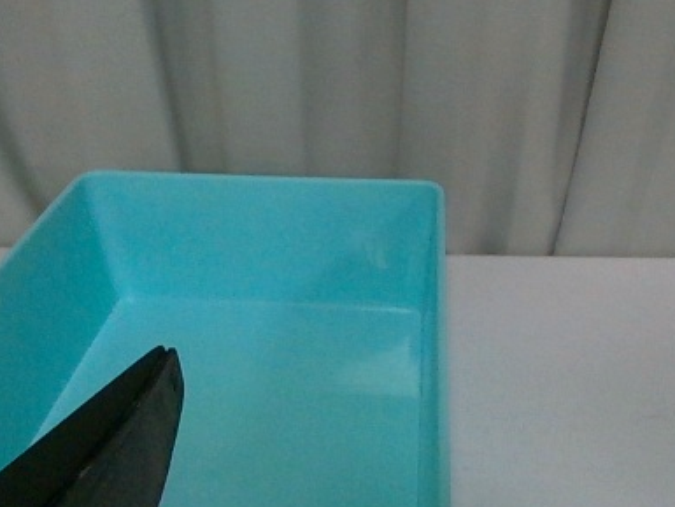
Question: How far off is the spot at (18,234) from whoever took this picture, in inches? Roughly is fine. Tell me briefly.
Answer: 23 inches from the camera.

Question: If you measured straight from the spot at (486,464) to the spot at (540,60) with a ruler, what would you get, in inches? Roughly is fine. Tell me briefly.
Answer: Approximately 10 inches.

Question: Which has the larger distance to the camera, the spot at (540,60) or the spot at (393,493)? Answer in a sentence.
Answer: It would be the spot at (540,60).

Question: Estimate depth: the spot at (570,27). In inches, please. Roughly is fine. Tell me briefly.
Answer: Around 17 inches.

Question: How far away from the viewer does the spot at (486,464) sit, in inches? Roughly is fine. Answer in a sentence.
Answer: It's 16 inches away.

